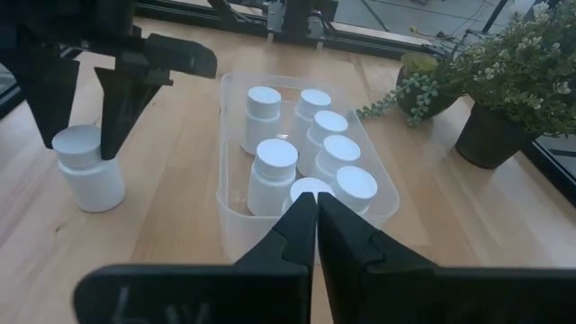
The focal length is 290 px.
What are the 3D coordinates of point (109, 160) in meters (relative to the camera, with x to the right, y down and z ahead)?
(-0.145, -0.001, 0.235)

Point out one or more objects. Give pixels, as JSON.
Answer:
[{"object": "clear basket", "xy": [225, 117]}]

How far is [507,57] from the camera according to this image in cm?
30.2

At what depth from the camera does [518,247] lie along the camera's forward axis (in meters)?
0.317

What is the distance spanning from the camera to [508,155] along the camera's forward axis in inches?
15.52

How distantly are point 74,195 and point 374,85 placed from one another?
1.621ft

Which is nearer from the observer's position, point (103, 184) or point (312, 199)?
point (312, 199)

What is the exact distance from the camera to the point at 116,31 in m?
0.194

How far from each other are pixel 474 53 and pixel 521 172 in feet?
0.669

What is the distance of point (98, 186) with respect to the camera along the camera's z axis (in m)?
0.236

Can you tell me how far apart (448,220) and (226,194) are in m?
0.247

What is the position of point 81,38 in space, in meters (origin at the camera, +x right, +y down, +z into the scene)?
(-0.141, -0.084, 0.197)

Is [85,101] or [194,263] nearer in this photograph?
[194,263]

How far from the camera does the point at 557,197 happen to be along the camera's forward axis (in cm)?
39.7

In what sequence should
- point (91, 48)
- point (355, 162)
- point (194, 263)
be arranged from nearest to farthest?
point (91, 48) < point (194, 263) < point (355, 162)

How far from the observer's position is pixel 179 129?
357 mm

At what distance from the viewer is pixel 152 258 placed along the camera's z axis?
23.4cm

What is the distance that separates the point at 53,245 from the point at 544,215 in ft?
1.721
